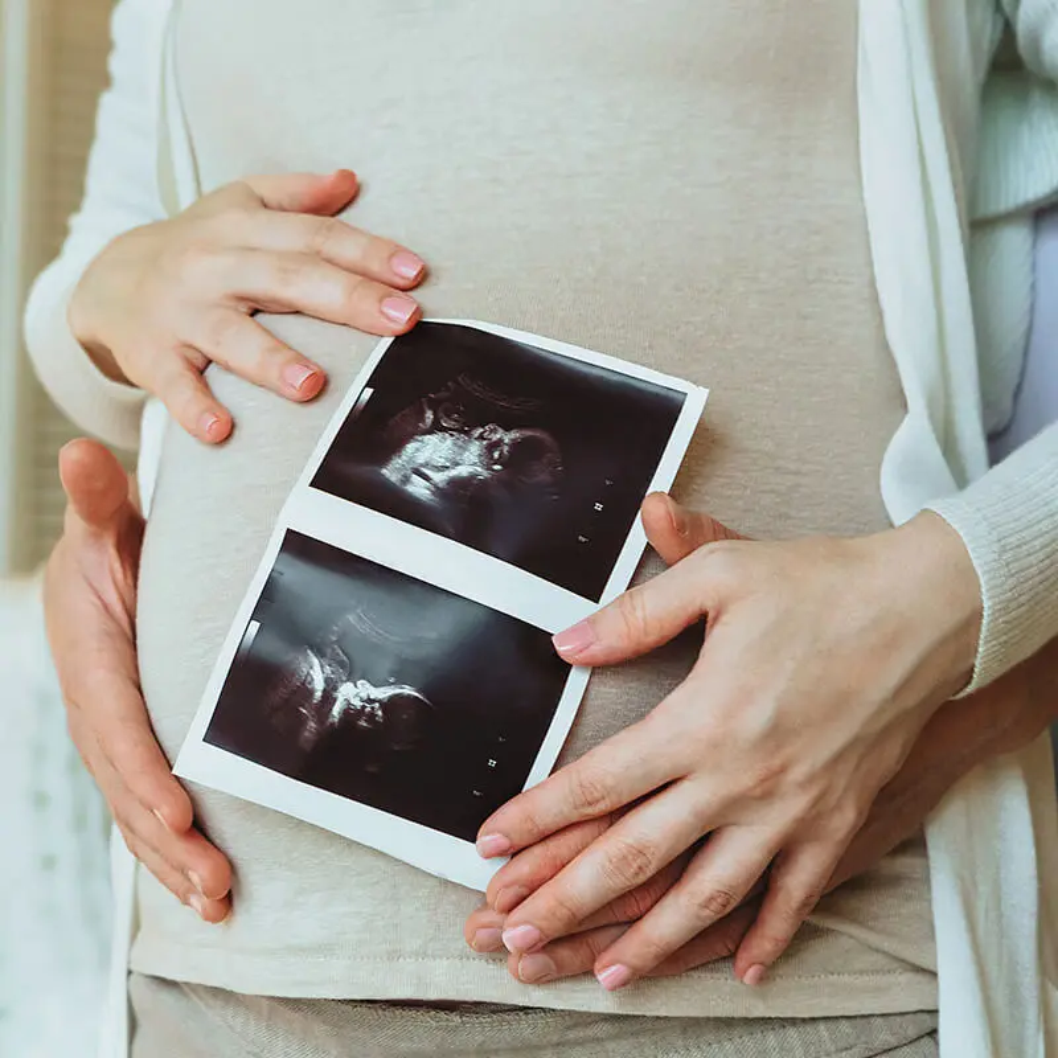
### Ignore everything else; how wide is the ultrasound printout? Round it.
It measures about 0.11 m.

### I'd like the real length of the ultrasound printout, please. Round it.
0.17 m end to end.

### The ultrasound photo at [505, 450]: how long? Round it.
About 0.10 m.

